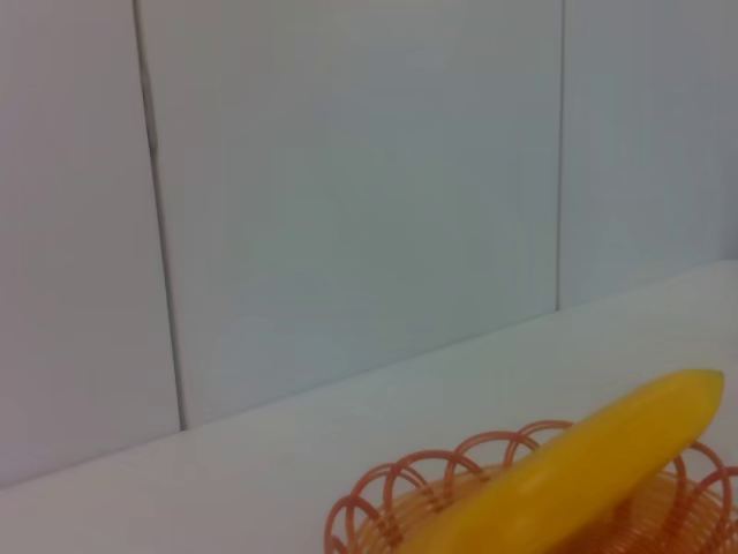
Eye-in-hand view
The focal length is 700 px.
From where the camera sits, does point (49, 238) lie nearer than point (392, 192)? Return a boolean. true
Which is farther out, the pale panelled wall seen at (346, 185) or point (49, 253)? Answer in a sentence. The pale panelled wall seen at (346, 185) is deeper.
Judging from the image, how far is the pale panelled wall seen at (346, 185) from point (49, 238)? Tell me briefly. About 20.7 centimeters.
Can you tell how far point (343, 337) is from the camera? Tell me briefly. Around 54.2 centimeters.
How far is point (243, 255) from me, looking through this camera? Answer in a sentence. The camera is 47.5 centimeters from point (243, 255).
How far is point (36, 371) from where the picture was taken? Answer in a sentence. That's 41.0 centimeters.
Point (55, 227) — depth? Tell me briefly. Around 40.0 centimeters.
